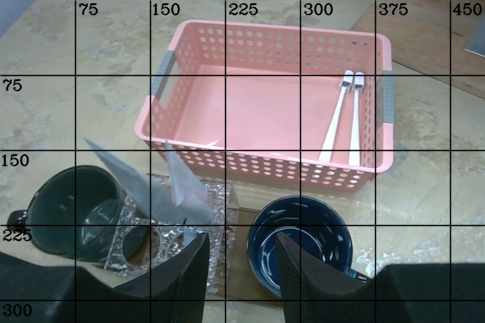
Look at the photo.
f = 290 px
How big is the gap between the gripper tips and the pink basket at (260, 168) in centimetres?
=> 22.2 centimeters
